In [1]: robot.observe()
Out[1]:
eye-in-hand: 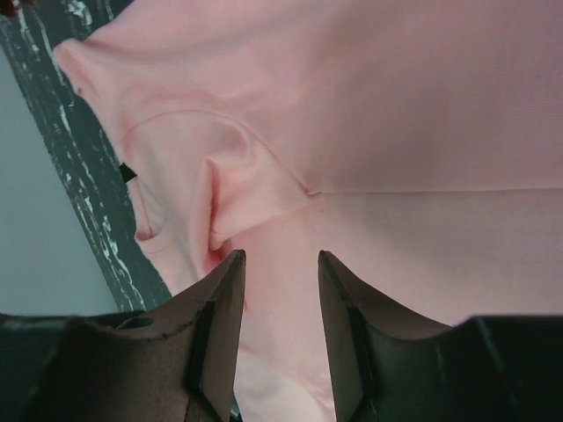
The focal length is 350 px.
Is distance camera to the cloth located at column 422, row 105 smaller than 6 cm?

Nope

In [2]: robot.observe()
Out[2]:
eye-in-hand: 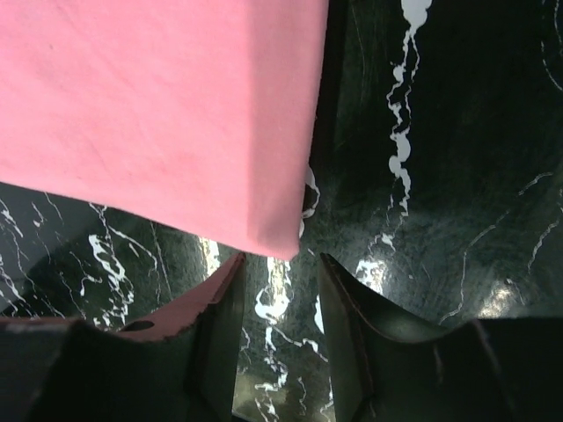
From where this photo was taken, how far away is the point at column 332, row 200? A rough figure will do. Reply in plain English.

That's 15 cm.

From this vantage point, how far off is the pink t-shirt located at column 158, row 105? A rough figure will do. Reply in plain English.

Somewhere near 14 cm.

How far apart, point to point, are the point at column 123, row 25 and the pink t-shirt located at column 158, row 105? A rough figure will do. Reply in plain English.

I'd say 3 cm.

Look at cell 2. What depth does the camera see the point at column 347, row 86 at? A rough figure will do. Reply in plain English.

I'd estimate 12 cm.

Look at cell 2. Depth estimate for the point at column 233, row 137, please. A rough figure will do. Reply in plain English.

Approximately 14 cm.

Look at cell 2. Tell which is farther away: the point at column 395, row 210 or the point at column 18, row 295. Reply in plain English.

The point at column 18, row 295, it's more distant.

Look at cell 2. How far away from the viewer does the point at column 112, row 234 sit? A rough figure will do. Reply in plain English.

Around 23 cm.

